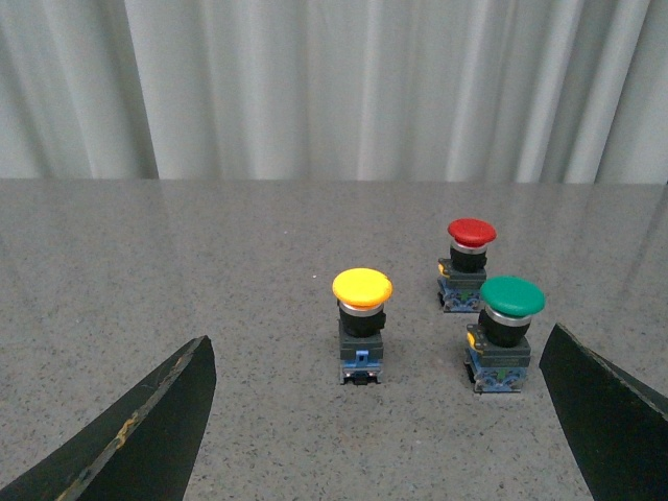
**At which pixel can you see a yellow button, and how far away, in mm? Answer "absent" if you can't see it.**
(362, 288), 270 millimeters

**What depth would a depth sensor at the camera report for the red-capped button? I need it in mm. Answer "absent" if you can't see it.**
around 339 millimeters

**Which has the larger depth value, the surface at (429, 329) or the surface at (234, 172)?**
the surface at (234, 172)

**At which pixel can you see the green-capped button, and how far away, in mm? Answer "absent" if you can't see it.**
(511, 297), 259 millimeters

